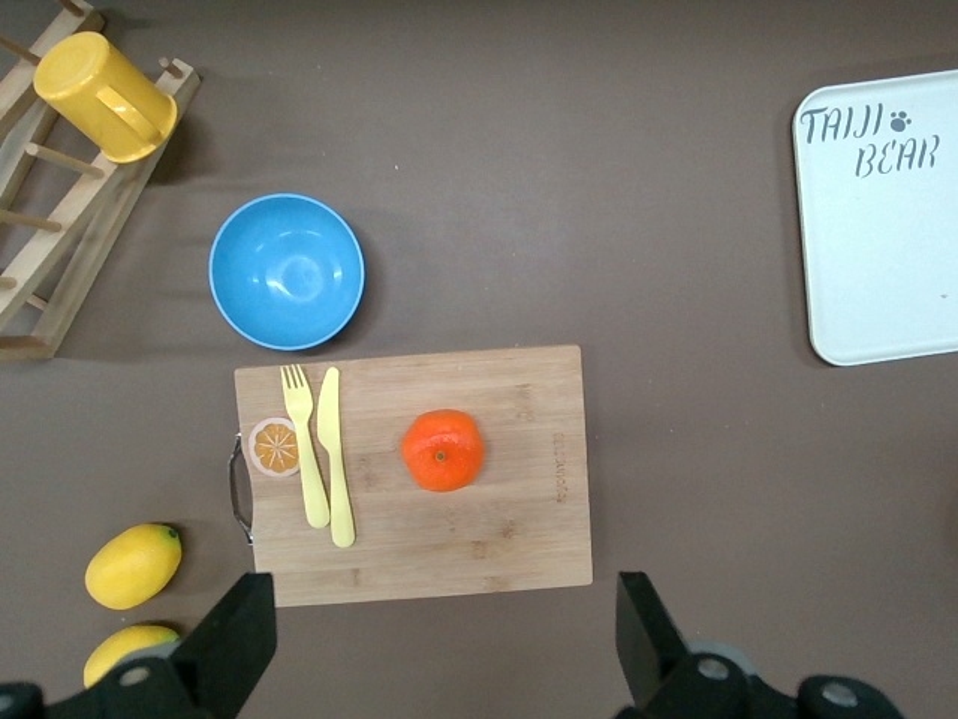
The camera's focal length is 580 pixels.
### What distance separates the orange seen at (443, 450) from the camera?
Approximately 49.5 centimeters.

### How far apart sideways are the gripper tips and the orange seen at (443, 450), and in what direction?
Probably 2.4 centimeters to the left.

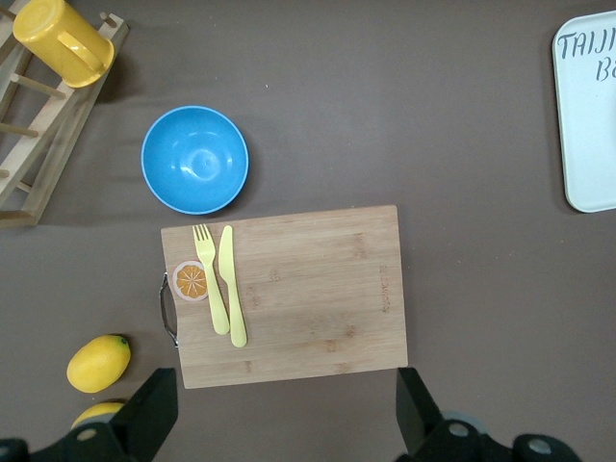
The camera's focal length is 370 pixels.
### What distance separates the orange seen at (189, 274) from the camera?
Approximately 52.0 centimeters.

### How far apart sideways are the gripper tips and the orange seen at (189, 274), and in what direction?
Probably 16.0 centimeters to the left.

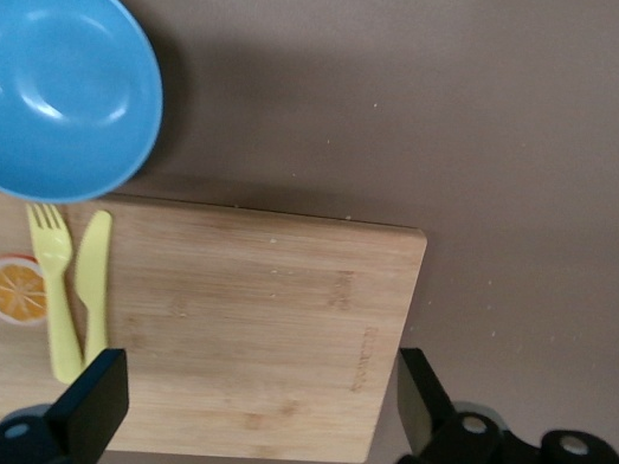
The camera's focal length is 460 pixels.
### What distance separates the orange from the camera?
Approximately 32.9 centimeters.

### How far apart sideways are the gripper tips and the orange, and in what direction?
Probably 19.4 centimeters to the left.

